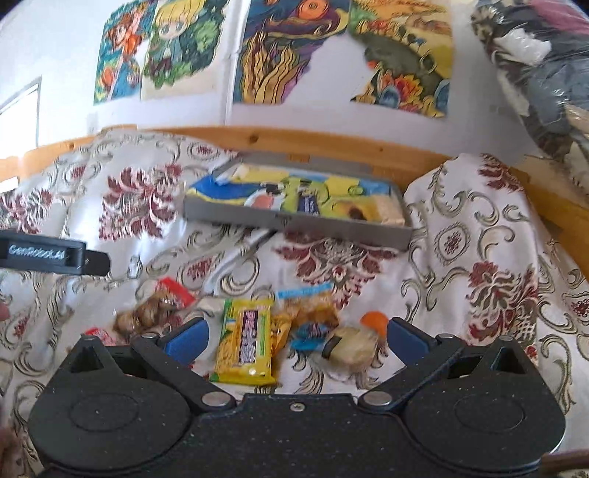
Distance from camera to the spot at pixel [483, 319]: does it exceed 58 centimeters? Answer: no
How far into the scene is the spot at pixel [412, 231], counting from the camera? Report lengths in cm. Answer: Close to 37.2 centimeters.
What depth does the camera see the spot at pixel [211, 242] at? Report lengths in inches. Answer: Its depth is about 16.0 inches.
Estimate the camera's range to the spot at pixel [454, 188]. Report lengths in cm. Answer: It's roughly 41.3 centimeters from the lens.
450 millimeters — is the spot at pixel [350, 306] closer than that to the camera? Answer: yes
